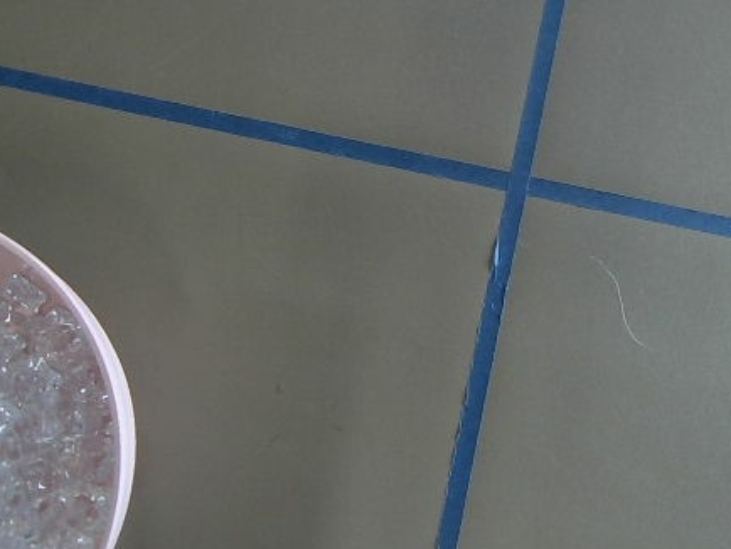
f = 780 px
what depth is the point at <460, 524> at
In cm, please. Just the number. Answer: 38.1
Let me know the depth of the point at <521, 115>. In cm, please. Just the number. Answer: 39.5
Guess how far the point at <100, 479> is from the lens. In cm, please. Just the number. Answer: 35.3
